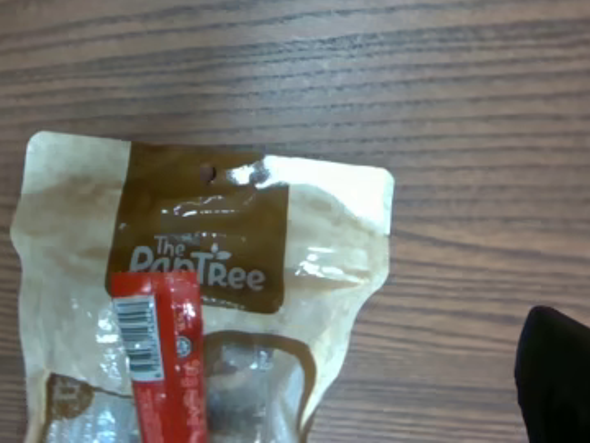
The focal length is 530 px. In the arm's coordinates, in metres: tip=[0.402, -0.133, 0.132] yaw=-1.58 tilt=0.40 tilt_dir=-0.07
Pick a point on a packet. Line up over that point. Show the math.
Packet: at (264, 222)
Going straight down, the gripper lands at: (218, 212)
Offset right in the picture ≈ 0.019 m
Offset up in the picture ≈ -0.004 m
Picture right, in the arm's axes = (cos(yaw), sin(yaw)) = (cos(-1.58), sin(-1.58)) = (-0.009, -1.000)
Picture up, in the arm's axes = (-sin(yaw), cos(yaw)) = (1.000, -0.009)
Move = offset right × picture right + offset up × picture up = 0.019 × (-0.009, -1.000) + (-0.004) × (1.000, -0.009) = (-0.004, -0.019) m
New position = tip + move = (0.402, -0.133) + (-0.004, -0.019) = (0.398, -0.152) m
Distance to move = √((-0.004)² + (-0.019)²) = 0.019 m
Lined up already (within 0.02 m)? 0.019 < 0.02, so yes
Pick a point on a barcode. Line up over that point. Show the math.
Barcode: at (136, 312)
Going straight down, the gripper lands at: (218, 212)
Offset right in the picture ≈ -0.031 m
Offset up in the picture ≈ -0.034 m
Picture right, in the arm's axes = (cos(yaw), sin(yaw)) = (cos(-1.58), sin(-1.58)) = (-0.009, -1.000)
Picture up, in the arm's axes = (-sin(yaw), cos(yaw)) = (1.000, -0.009)
Move = offset right × picture right + offset up × picture up = -0.031 × (-0.009, -1.000) + (-0.034) × (1.000, -0.009) = (-0.034, 0.031) m
New position = tip + move = (0.402, -0.133) + (-0.034, 0.031) = (0.368, -0.102) m
Distance to move = √((-0.034)² + 0.031²) = 0.046 m
Lined up already (within 0.02 m)? 0.046 ≥ 0.02, so no
